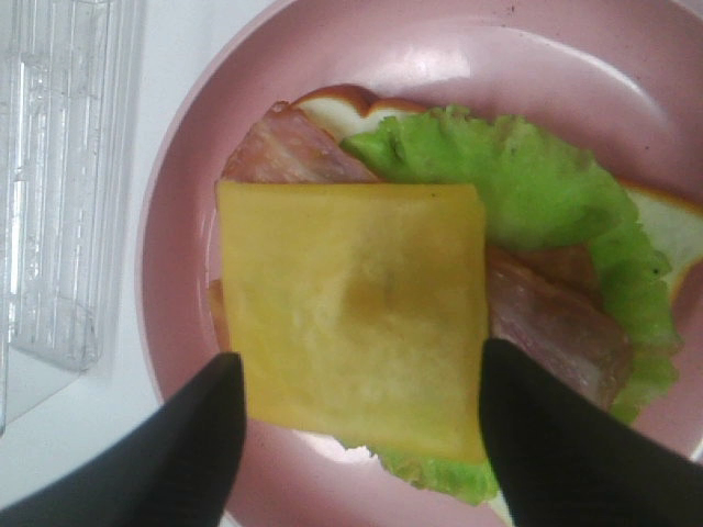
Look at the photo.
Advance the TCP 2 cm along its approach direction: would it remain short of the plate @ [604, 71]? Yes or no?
yes
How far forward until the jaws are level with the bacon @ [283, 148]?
That'd be 6.5 cm.
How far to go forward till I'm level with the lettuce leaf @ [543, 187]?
3.7 cm in the pointing direction.
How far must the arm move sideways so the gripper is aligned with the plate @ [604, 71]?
Should be 7.0 cm to the right.
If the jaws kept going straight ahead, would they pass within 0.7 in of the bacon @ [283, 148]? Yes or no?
no
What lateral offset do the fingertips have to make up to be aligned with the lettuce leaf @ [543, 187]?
About 5.1 cm to the right.
